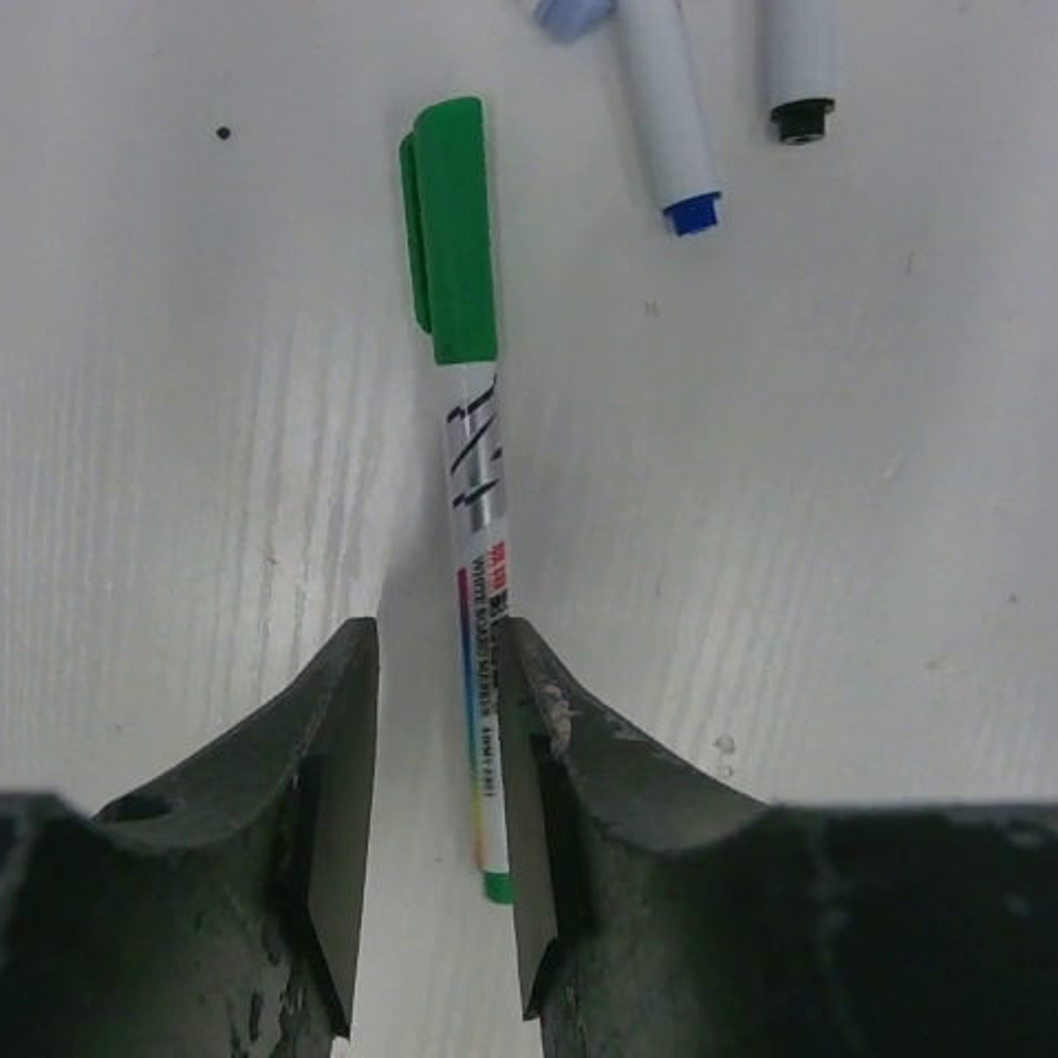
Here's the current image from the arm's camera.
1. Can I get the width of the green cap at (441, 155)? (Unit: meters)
~0.014 m
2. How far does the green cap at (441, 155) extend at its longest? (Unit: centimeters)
~4.1 cm
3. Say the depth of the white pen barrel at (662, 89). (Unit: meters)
~0.138 m
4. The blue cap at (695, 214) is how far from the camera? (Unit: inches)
~5.5 in
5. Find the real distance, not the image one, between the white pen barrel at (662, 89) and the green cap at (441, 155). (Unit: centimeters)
~3.7 cm
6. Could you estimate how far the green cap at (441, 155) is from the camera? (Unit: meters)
~0.138 m
